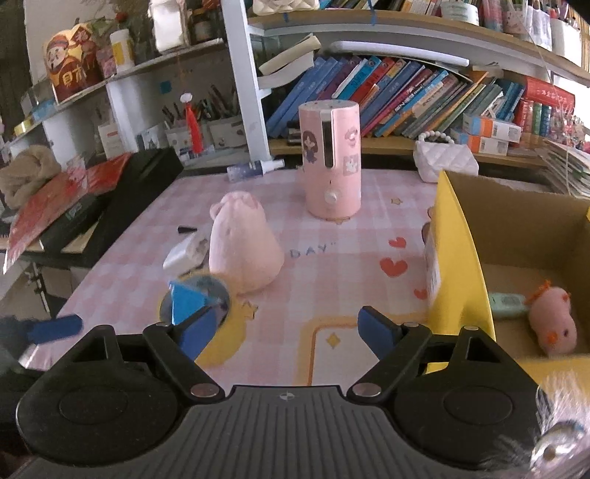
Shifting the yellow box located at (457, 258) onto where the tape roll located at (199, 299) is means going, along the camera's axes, 20.5 cm to the left, 3.6 cm down and 4.4 cm forward.
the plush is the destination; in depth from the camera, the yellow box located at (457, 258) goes farther
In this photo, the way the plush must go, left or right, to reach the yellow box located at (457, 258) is right.
